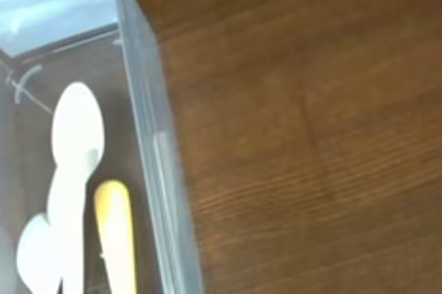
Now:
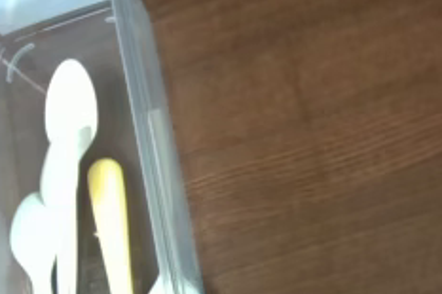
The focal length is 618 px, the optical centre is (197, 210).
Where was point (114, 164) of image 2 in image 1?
[120, 185]
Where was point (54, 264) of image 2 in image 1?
[59, 285]
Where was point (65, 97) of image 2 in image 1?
[72, 118]
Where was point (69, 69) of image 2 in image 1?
[75, 92]
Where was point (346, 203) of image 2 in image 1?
[352, 224]
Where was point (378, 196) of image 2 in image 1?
[384, 216]
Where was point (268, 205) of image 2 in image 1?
[274, 226]
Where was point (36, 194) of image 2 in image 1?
[43, 215]
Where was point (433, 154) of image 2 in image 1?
[439, 175]
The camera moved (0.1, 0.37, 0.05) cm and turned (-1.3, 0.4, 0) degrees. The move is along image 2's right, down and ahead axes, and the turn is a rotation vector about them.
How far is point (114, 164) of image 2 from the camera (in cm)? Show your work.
Same point in image 1: (120, 185)
Lens distortion: small
With the camera's turn undone = (120, 185) rotated by (1.3, -0.4, 0) degrees = (116, 171)
Shift in y = 171 - 164 = 7 px, too small to triangulate
Depth by eye: about 38.1 cm
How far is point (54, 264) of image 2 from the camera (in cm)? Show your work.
Same point in image 1: (59, 285)
Lens distortion: small
With the camera's turn undone = (59, 285) rotated by (1.3, -0.4, 0) degrees = (55, 271)
Shift in y = 271 - 264 = 7 px, too small to triangulate
Depth by eye: about 38.5 cm
